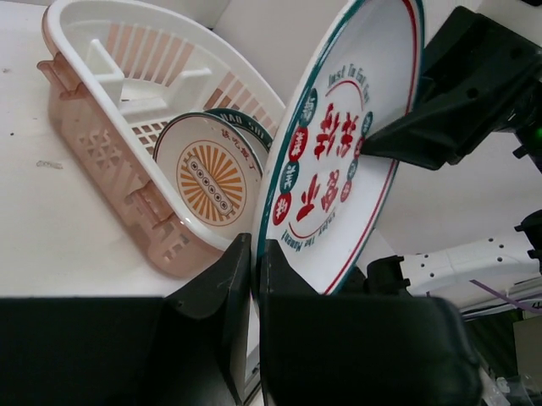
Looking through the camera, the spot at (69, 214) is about seventeen inches away.
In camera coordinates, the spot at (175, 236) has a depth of fifteen inches.
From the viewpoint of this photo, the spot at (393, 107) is nine inches away.
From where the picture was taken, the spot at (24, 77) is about nineteen inches away.
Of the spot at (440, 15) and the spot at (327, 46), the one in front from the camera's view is the spot at (327, 46).
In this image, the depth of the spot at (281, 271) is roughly four inches.
